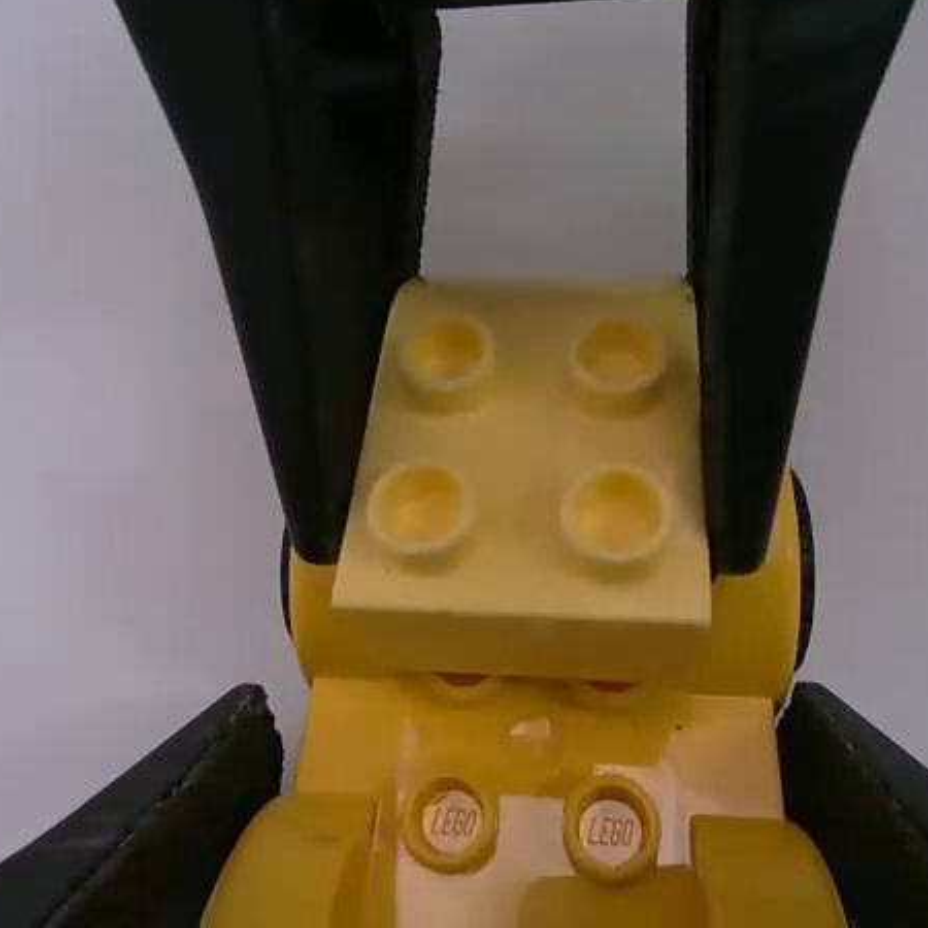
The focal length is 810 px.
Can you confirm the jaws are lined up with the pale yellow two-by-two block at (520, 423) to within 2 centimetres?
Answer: nope
